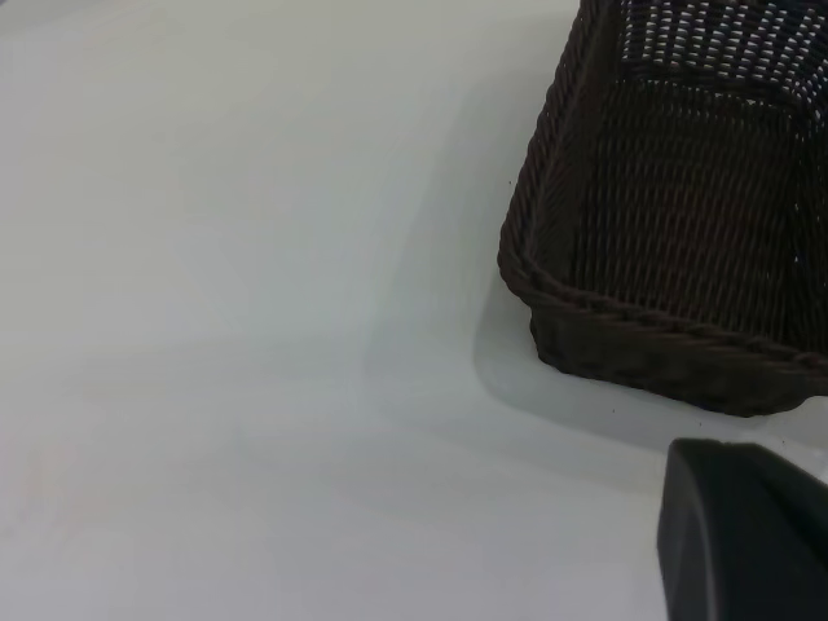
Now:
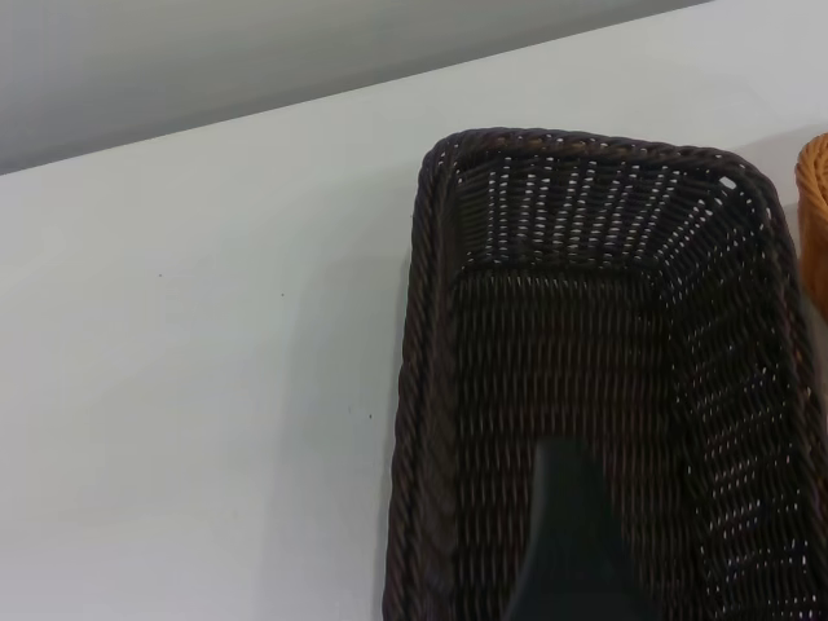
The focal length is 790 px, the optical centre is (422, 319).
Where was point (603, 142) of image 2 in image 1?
out of view
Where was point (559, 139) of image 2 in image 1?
out of view
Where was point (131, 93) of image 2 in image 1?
out of view
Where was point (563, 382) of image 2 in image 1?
[691, 174]
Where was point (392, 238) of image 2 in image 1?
[558, 57]
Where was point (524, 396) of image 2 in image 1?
[652, 179]
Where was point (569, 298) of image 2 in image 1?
[711, 116]
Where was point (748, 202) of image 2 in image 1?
out of view
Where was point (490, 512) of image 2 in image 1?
[602, 254]
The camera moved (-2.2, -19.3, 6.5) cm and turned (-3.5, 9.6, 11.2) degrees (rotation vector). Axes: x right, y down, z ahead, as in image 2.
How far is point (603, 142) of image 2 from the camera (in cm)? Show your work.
In image 1: out of view, so can't triangulate
Depth: about 46.2 cm
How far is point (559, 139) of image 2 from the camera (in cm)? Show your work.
In image 1: out of view, so can't triangulate
Depth: about 45.9 cm
